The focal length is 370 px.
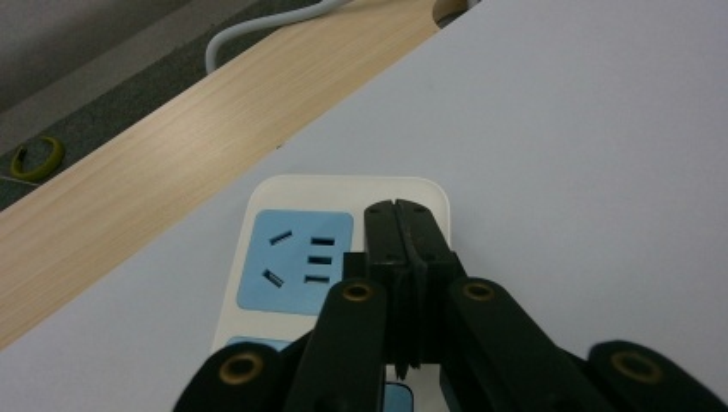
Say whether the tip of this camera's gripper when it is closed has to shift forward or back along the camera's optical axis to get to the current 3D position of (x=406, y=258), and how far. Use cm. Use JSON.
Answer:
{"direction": "back", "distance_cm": 3.3}

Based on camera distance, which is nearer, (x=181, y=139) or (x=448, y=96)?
(x=448, y=96)

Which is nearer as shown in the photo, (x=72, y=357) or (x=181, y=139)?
(x=72, y=357)

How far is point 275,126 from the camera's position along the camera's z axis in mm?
218

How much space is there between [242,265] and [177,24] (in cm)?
159.6

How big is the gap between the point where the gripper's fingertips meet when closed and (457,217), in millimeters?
54

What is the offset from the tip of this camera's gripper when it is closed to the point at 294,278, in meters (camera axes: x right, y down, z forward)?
(-0.032, 0.016, 0.004)

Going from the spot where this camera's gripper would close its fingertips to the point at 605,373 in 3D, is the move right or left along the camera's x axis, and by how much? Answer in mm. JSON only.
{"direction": "right", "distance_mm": 26}

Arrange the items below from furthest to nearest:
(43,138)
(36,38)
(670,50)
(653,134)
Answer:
(36,38)
(43,138)
(670,50)
(653,134)

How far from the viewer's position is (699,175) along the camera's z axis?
15.5 cm

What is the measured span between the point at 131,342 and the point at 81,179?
0.409 feet

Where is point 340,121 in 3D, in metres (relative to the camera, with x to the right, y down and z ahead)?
(-0.012, -0.043, 0.186)

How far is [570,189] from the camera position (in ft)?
0.521

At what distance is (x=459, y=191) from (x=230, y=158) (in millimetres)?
128

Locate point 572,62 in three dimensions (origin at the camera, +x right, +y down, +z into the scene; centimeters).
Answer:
(10.8, -7.4, 19.2)

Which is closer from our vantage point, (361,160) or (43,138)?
(361,160)

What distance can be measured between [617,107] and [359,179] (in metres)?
0.135

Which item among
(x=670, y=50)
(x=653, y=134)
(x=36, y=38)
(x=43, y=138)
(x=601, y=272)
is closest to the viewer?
(x=601, y=272)

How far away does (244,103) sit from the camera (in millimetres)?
229

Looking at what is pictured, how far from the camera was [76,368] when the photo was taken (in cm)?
14.6

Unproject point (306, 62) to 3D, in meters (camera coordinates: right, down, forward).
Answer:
(-0.037, -0.093, 0.239)

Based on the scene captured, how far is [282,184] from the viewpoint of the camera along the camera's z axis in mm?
135

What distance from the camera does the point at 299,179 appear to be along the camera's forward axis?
135mm

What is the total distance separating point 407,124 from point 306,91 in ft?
0.256

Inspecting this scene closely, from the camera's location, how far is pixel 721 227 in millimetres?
145

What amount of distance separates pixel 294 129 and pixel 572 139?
14.4 centimetres

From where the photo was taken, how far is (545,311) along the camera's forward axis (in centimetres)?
13.8
